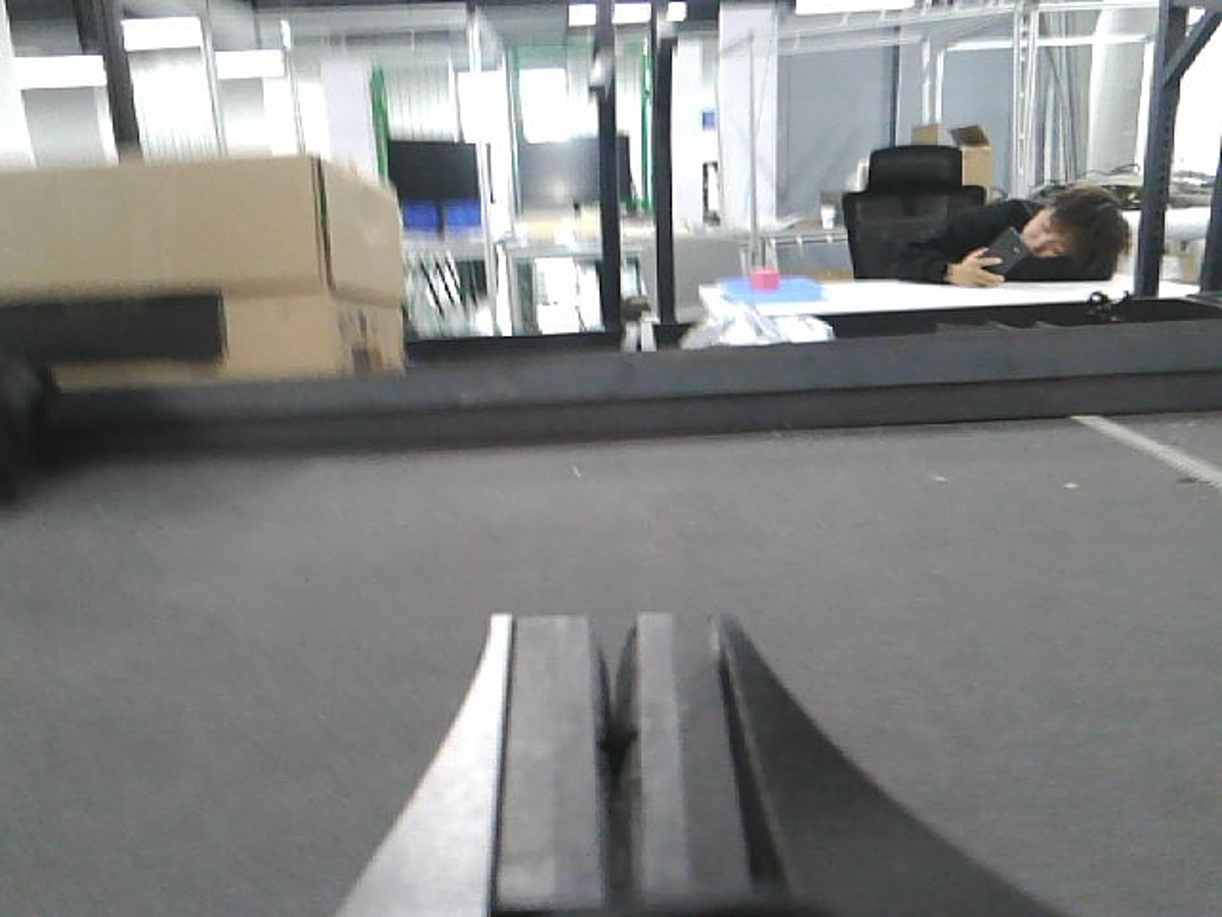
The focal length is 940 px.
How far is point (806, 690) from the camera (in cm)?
45.0
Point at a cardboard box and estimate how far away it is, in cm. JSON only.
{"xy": [291, 224], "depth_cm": 90.3}
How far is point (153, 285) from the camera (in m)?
0.92
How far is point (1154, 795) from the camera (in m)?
0.36
